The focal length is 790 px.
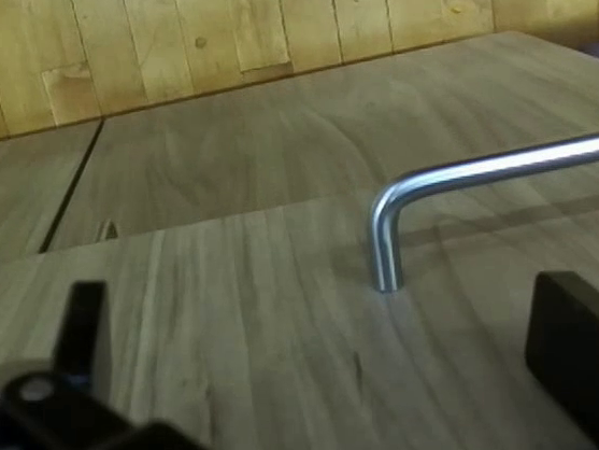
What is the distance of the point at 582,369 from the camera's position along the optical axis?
152 mm

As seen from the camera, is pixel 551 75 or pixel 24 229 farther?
pixel 551 75

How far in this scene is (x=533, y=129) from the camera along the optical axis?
546mm

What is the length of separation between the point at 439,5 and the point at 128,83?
1.165 ft

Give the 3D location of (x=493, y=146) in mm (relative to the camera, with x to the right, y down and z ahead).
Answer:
(120, -49, 527)

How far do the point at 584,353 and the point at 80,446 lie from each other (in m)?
0.094

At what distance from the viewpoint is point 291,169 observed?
55.1cm

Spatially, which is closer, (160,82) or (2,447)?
(2,447)

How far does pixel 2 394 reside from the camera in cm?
10.9

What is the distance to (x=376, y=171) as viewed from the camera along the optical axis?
1.722ft

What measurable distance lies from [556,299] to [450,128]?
428 mm

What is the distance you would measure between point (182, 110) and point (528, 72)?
0.316 meters

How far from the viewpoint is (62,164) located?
67.8cm

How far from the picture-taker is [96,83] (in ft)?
2.893

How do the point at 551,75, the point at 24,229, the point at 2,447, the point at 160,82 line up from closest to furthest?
the point at 2,447 < the point at 24,229 < the point at 551,75 < the point at 160,82

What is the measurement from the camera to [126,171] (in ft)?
2.044

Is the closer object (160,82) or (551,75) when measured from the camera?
(551,75)

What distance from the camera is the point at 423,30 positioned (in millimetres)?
913

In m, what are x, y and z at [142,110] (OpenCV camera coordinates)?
(-0.165, -0.120, 0.813)

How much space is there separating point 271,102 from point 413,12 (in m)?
0.248

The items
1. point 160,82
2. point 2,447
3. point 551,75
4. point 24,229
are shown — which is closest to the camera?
point 2,447

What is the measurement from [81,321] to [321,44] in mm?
801

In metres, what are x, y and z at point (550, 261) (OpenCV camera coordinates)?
(0.093, 0.014, 0.319)
